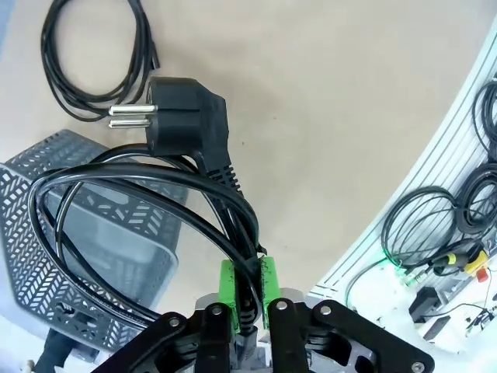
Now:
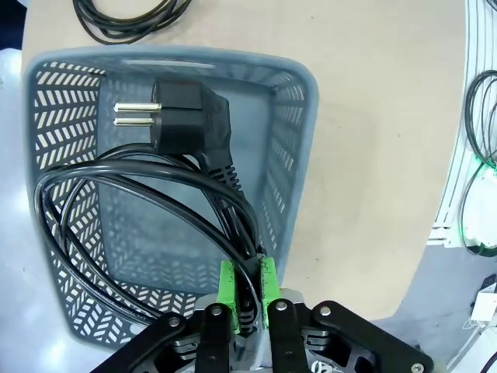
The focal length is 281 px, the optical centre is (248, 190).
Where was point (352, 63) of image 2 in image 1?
[261, 188]
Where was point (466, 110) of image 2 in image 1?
[390, 214]
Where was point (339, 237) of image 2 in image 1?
[214, 290]
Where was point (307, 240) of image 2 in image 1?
[189, 285]
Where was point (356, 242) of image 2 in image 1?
hidden
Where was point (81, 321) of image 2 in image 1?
[23, 294]
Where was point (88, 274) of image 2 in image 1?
[32, 262]
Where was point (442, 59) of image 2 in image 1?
[356, 202]
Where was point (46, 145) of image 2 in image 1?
[10, 203]
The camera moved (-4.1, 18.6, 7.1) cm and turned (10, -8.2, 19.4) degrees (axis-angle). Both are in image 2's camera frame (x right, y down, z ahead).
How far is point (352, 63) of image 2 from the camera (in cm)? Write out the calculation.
In image 1: (261, 188)
Lens distortion: too large to triangulate
Depth ≈ 27.7 cm
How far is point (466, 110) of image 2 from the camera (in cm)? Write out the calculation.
In image 1: (390, 214)
Lens distortion: too large to triangulate
Depth ≈ 43.0 cm
